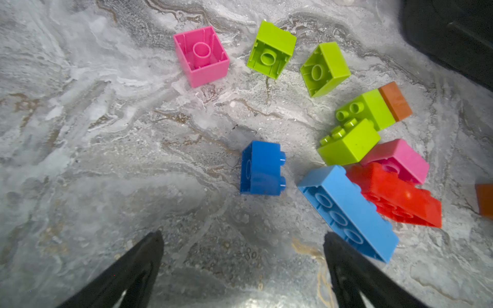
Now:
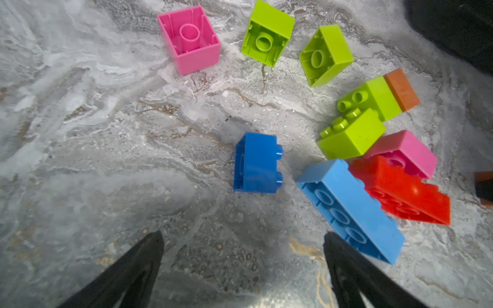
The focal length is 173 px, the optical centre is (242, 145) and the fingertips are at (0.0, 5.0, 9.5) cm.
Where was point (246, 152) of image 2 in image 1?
[253, 159]
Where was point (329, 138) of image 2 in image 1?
[328, 145]
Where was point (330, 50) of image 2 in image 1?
[328, 65]
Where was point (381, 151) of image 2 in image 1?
[376, 158]
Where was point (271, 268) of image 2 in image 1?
[274, 266]
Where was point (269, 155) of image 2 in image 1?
[274, 162]
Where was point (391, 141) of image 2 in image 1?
[386, 148]
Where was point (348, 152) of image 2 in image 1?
[345, 159]
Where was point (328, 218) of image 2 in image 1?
[328, 220]
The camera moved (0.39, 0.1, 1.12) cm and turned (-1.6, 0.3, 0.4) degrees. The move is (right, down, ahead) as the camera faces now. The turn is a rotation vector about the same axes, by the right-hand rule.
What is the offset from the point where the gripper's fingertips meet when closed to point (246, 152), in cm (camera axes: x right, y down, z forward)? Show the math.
In image 1: (253, 159)
Lens distortion: small
Without the rotation = (253, 159) rotated by (1.6, -0.3, -0.4) degrees = (252, 154)
Shift in x = 252 - 246 = 6 px, too small to triangulate
Depth ≈ 9.7 cm
Right of the camera = (x - centre x) × depth / focal length = (246 - 242) × 9.7 / 173 = 0.2 cm
Down from the camera = (y - centre y) × depth / focal length = (152 - 145) × 9.7 / 173 = 0.4 cm
From the fingertips = (right, down, depth) - fingertips = (0.2, 0.4, 9.7) - (0.0, 5.0, 9.5) = (0.2, -4.6, 0.2) cm
Between the fingers? no
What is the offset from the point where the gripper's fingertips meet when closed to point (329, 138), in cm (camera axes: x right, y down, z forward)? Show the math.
In image 1: (328, 145)
Lens distortion: small
Without the rotation = (328, 145) rotated by (1.6, -0.3, -0.4) degrees = (327, 140)
Shift in x = 327 - 329 = -2 px, too small to triangulate
Depth ≈ 13.0 cm
Right of the camera = (x - centre x) × depth / focal length = (329 - 242) × 13.0 / 173 = 6.5 cm
Down from the camera = (y - centre y) × depth / focal length = (138 - 145) × 13.0 / 173 = -0.5 cm
From the fingertips = (right, down, depth) - fingertips = (6.5, -0.5, 13.0) - (0.0, 5.0, 9.5) = (6.5, -5.5, 3.5) cm
Between the fingers? no
